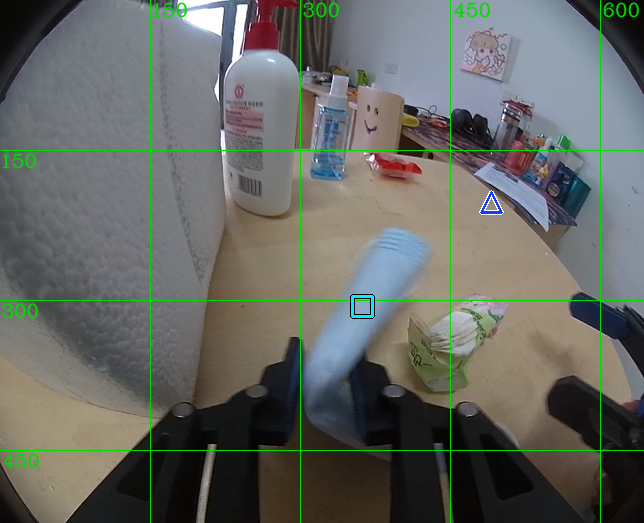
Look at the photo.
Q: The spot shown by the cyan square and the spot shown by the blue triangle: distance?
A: 0.394 m
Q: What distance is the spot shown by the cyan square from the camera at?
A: 0.097 m
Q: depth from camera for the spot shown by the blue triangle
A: 0.341 m
